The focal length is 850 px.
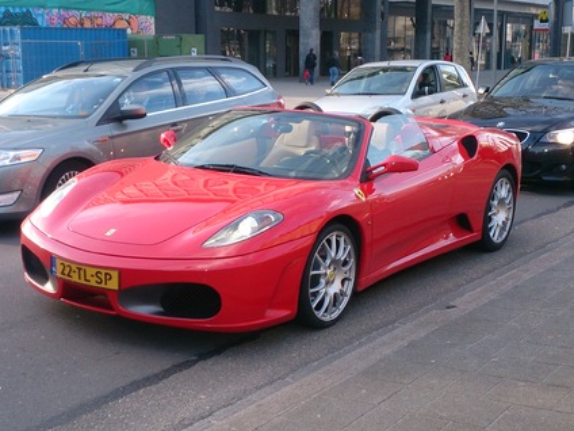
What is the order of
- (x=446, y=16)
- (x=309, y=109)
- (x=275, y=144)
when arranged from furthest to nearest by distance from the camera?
(x=446, y=16), (x=309, y=109), (x=275, y=144)

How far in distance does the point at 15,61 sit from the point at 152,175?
89.8 ft

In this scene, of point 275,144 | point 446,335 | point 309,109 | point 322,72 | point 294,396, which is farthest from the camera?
point 322,72

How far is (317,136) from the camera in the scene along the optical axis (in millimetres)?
6103

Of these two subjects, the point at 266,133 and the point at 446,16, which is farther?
the point at 446,16

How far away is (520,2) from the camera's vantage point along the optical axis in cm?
6282

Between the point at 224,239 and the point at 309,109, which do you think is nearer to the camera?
the point at 224,239

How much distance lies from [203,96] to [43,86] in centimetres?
180

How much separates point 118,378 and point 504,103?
328 inches

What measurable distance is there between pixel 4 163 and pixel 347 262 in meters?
3.76

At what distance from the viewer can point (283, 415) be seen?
3.98 metres

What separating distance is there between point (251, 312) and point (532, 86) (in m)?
8.39

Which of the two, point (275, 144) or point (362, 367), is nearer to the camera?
point (362, 367)

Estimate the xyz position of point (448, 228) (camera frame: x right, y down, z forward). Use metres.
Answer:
(1.31, 0.10, 6.92)

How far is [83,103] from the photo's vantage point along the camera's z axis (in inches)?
349

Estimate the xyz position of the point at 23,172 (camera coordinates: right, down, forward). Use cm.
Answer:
(-242, -39, 777)

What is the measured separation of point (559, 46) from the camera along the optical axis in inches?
1027

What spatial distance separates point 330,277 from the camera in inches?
213

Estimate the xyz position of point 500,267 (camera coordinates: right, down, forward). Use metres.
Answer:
(1.77, 0.43, 7.12)

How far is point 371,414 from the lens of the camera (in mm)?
3964

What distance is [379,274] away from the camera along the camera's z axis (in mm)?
5971

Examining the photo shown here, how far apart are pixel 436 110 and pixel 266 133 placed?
26.6ft

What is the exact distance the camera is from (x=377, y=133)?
627 centimetres
